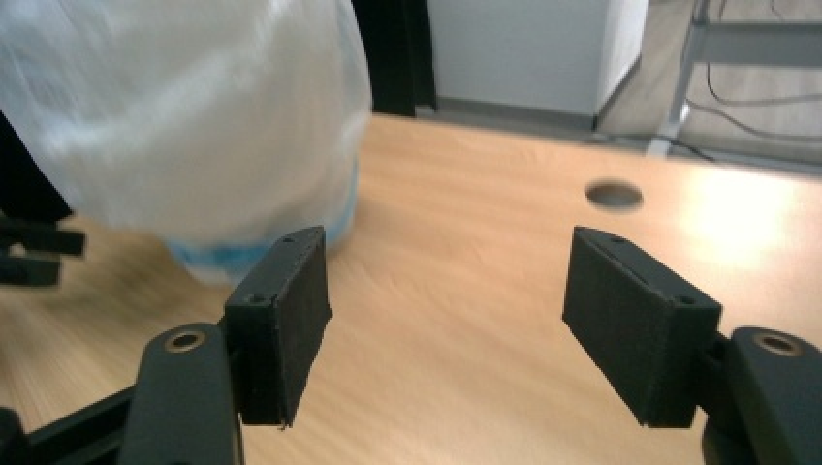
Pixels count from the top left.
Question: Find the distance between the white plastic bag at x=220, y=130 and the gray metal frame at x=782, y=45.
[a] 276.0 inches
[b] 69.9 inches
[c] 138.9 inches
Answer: b

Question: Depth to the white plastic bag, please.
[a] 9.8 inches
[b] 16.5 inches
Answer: a

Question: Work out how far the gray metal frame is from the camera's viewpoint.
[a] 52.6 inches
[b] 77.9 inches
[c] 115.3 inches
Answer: a

